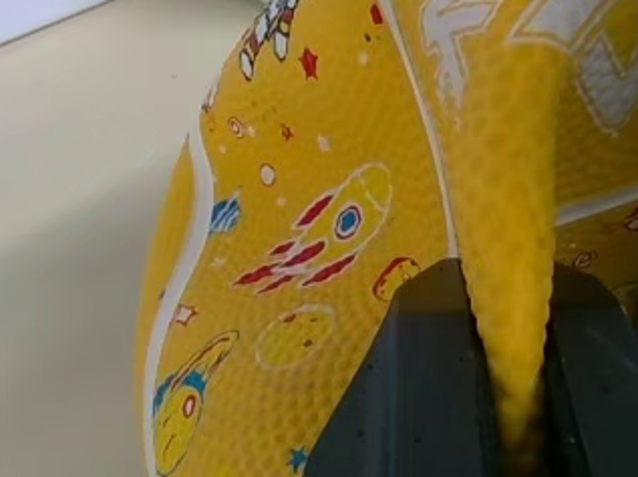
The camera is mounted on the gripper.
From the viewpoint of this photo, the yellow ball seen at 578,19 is 8.8 cm away.
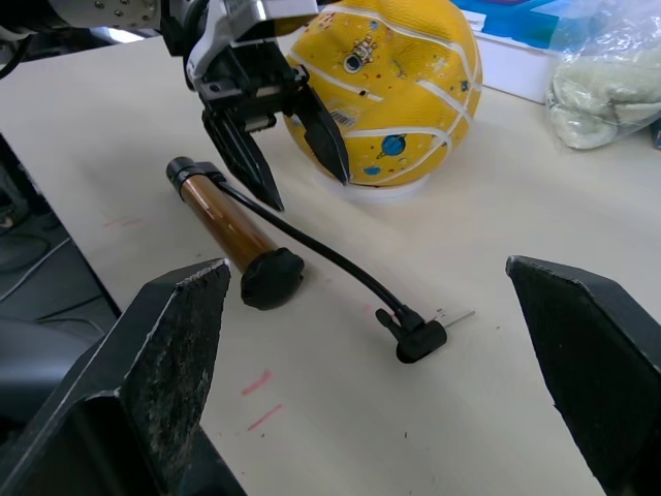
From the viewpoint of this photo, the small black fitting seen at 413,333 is 24.8 cm away.
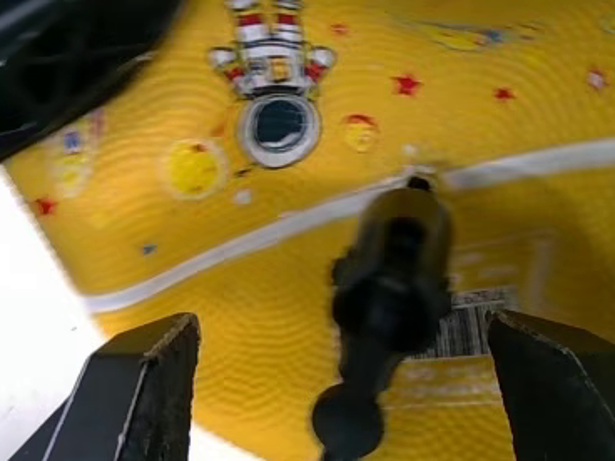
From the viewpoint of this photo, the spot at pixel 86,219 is 13.5 cm away.
